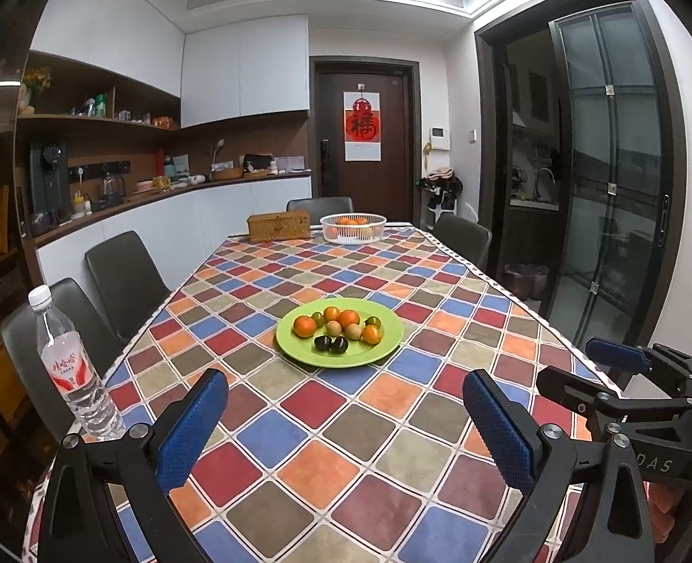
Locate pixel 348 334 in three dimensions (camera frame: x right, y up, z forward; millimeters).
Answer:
(4, -89, 478)

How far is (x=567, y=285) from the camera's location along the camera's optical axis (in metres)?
1.251

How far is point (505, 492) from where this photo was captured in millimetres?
205

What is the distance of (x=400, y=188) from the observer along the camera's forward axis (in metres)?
2.606

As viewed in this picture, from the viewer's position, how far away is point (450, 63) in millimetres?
1917

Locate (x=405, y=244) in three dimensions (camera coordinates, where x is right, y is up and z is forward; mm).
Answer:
(223, 141, 1053)

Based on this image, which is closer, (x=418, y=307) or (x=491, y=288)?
(x=418, y=307)

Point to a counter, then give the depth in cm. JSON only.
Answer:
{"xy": [186, 191], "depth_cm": 171.2}

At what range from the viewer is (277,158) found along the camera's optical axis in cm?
215.6

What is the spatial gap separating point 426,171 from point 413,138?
12.74 inches

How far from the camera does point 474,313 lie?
22.20 inches

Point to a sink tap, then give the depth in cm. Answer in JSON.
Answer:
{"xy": [539, 190], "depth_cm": 244.0}

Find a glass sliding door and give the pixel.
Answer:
(614, 170)

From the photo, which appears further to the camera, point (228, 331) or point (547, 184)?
point (547, 184)

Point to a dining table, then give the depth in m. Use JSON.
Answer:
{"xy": [348, 438], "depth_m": 0.300}

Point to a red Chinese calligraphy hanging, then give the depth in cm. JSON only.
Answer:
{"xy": [362, 124], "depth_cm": 234.1}

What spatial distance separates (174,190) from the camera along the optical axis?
1.619m

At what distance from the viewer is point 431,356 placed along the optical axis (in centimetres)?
43.9

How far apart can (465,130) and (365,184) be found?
1.047 m

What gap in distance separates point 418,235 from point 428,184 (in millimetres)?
1344

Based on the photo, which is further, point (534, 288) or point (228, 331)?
point (534, 288)

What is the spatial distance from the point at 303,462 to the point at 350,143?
258.2 centimetres
